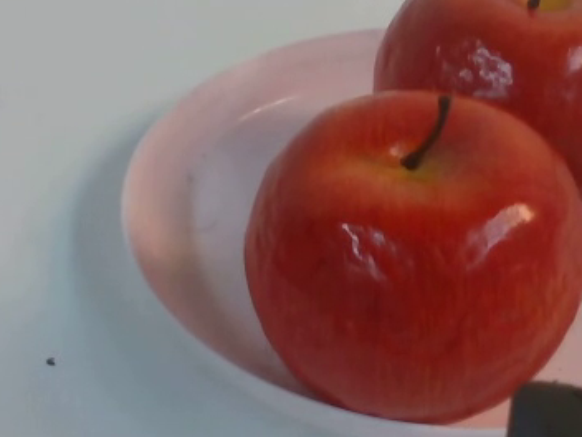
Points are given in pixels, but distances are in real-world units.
dist the spot at [521, 396] to the spot at [268, 88]: 266 millimetres
the spot at [268, 88] depth value: 367 millimetres
d(the spot at [10, 212], the spot at [166, 163]): 54 millimetres
the spot at [19, 308] camera range: 295 millimetres
the spot at [521, 396] or the spot at [28, 234] farther away: The spot at [28, 234]
the spot at [395, 244] camera depth: 217 millimetres
the spot at [166, 163] camera depth: 333 millimetres
